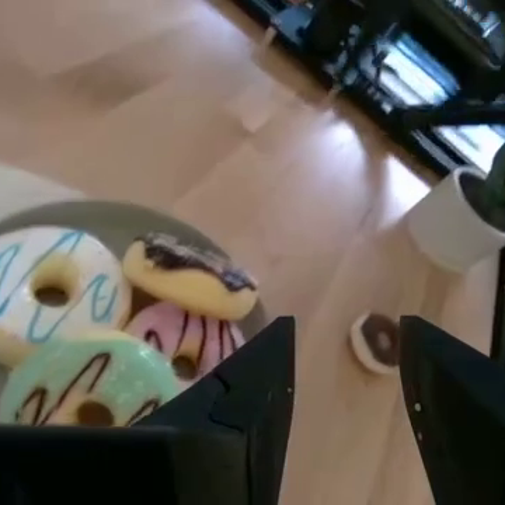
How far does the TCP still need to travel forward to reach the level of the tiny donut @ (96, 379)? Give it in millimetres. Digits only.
74
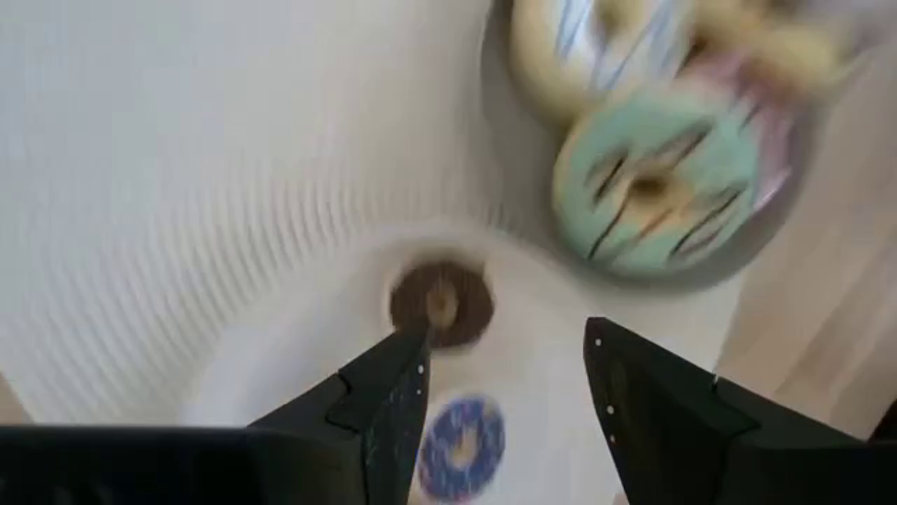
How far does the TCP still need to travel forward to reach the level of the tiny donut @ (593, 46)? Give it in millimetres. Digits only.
109
